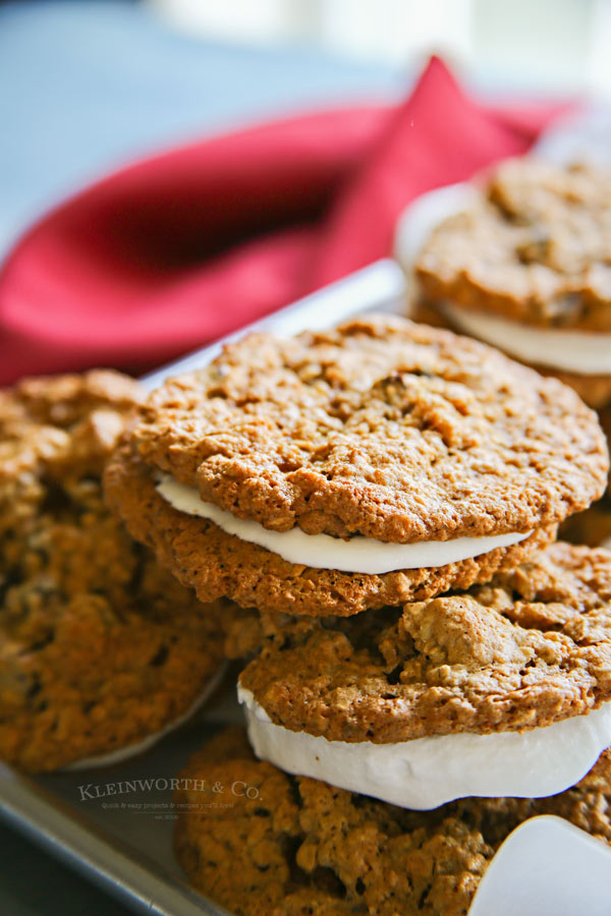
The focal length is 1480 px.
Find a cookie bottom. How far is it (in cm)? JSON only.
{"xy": [270, 570], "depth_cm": 24.4}
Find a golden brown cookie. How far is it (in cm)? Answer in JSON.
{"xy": [354, 463], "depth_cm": 24.8}
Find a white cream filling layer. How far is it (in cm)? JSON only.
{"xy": [328, 545], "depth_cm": 24.4}
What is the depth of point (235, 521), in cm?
25.1
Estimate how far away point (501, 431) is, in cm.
26.5
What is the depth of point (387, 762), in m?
0.243
